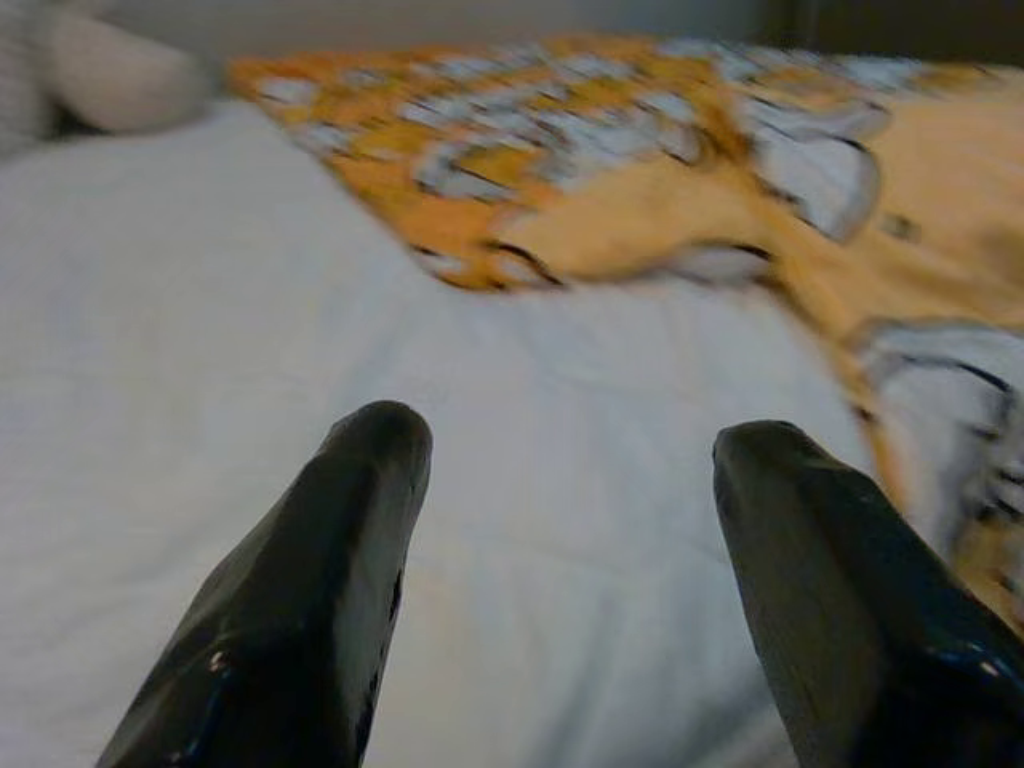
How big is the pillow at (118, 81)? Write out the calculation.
True size ≈ 13.7 cm
Edge pixels: (99, 127), (137, 37)
Size in the image = sqrt((137 - 99)^2 + (127 - 37)^2) = 98 px
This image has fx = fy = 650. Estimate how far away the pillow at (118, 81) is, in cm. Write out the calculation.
Depth = focal length * true size / size in the image = 650 * 13.7 / 98 = 90.9 cm
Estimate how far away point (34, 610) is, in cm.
27.6
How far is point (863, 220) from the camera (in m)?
0.419
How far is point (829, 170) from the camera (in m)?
0.443
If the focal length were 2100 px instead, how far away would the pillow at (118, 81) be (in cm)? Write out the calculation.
Depth = focal length * true size / size in the image = 2100 * 13.7 / 98 = 293.6 cm
